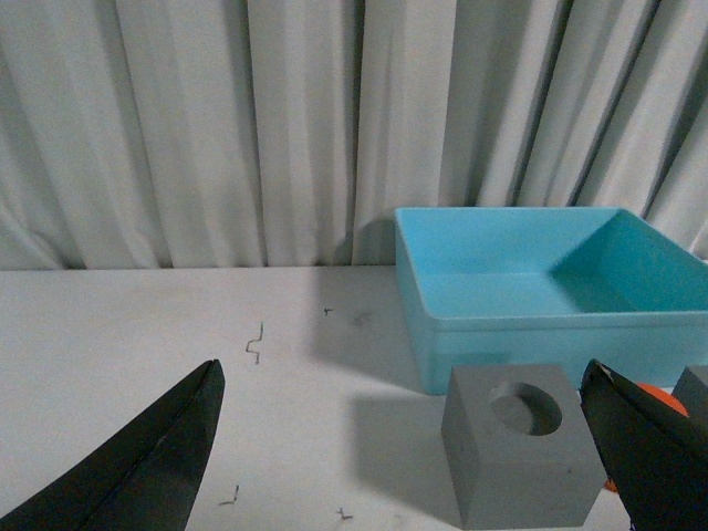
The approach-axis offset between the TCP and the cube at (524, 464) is 10.1 centimeters.
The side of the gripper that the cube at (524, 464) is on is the right.
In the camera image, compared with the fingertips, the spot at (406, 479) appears lower.
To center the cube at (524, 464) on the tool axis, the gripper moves 9.9 centimeters to the right and 17.3 centimeters down.
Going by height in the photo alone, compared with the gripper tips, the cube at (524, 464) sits lower.
